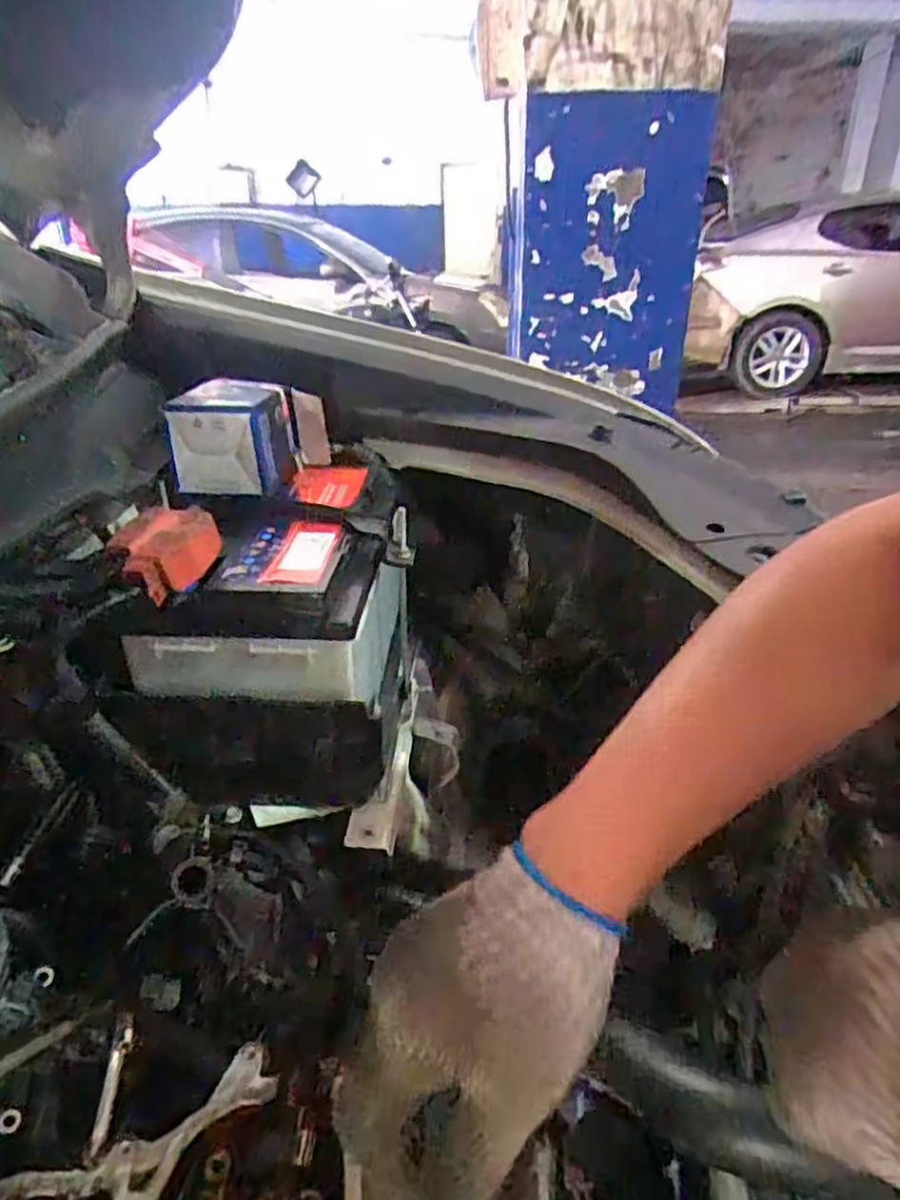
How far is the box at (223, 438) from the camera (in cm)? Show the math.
Edge pixels: (168, 437), (294, 438)
Actual size ~ 11.3 cm
Size in pixels = sqrt((294 - 168)**2 + (438 - 437)**2) = 126 px
Focal length ~ 710 px
Distance = focal length * actual size / size in pixels = 710 * 11.3 / 126 = 63.7 cm
